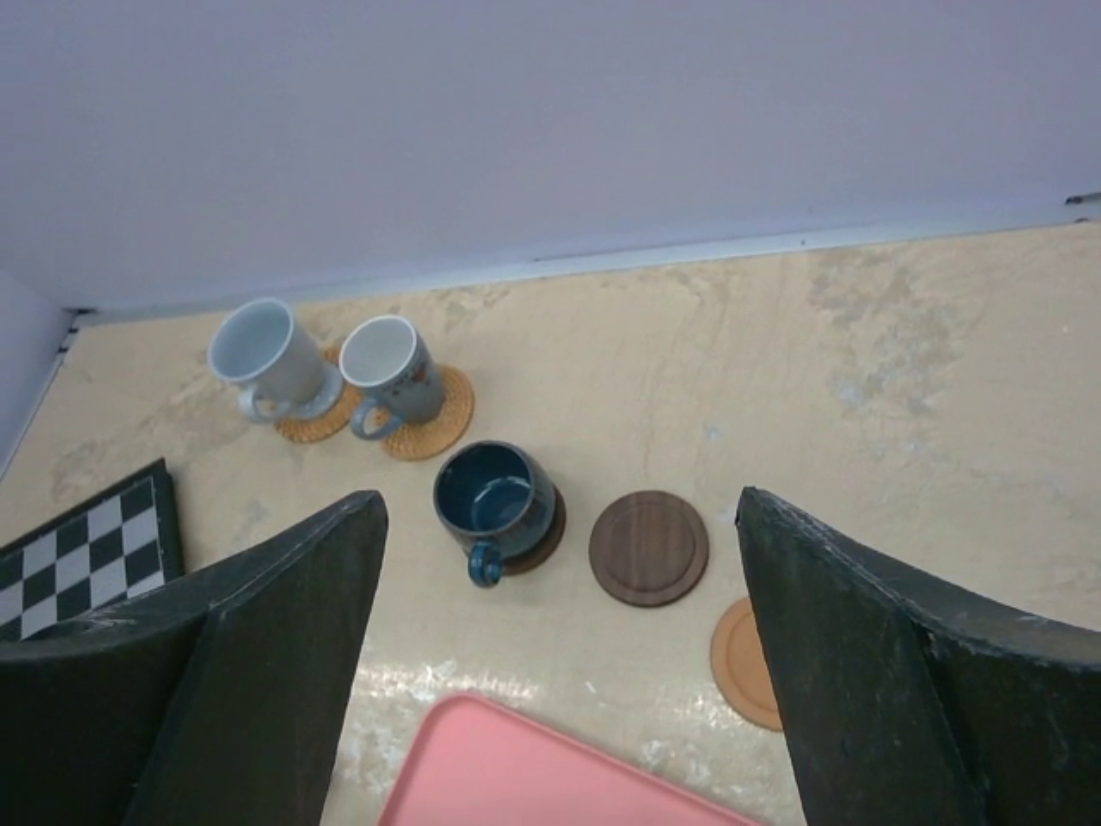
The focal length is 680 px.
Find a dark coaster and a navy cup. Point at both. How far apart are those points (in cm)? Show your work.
Dark coaster: pixel (647, 546), depth ≈ 50.7 cm
Navy cup: pixel (494, 494), depth ≈ 55.3 cm
Gap across the image ≈ 12.4 cm
Depth gap = 55.3 − 50.7 = 4.6 cm
Straight-line distance = √(gap across the image² + depth gap²) = √(12.4² + 4.6²) = 13.2 cm
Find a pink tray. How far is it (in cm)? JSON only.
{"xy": [487, 766], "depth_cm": 46.6}
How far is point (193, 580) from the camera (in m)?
0.094
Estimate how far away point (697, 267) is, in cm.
62.7
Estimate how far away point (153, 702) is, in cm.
6.7
